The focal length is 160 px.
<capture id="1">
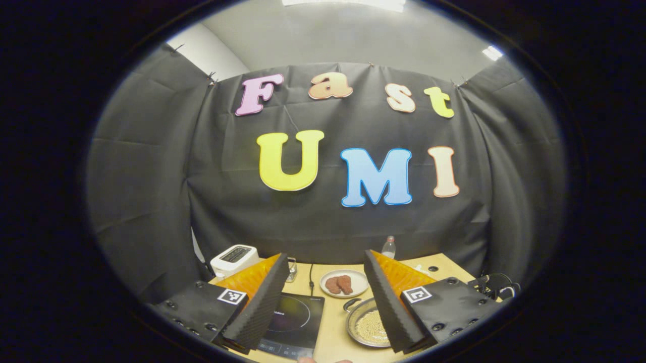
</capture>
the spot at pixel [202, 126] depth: 0.78 m
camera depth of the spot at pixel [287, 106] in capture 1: 0.77 m
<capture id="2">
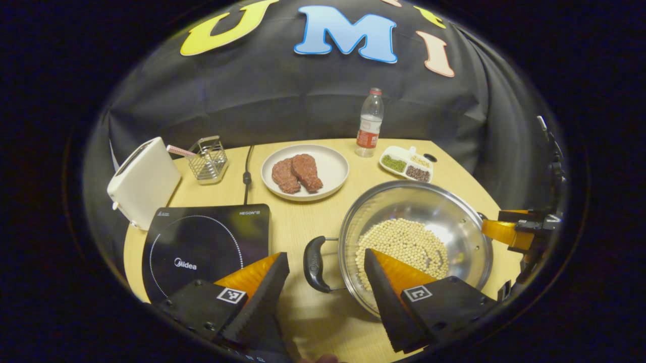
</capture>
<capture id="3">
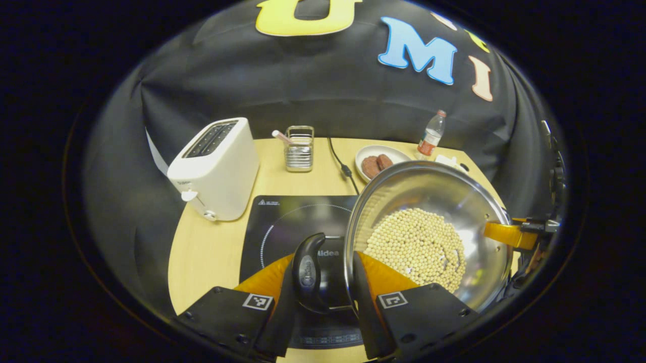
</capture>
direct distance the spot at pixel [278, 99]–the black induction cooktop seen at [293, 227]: 0.44 m
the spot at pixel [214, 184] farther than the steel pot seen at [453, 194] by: 0.03 m
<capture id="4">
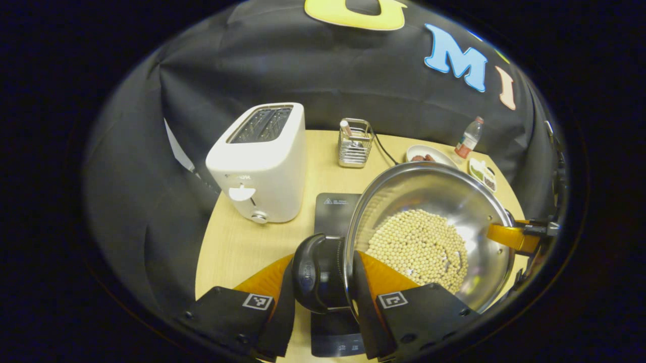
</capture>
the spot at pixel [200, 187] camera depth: 0.45 m
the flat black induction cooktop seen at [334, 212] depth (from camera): 0.28 m
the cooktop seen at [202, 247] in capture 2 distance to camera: 0.17 m
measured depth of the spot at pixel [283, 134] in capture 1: 0.75 m
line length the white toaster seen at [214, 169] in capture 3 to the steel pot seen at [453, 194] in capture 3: 0.41 m
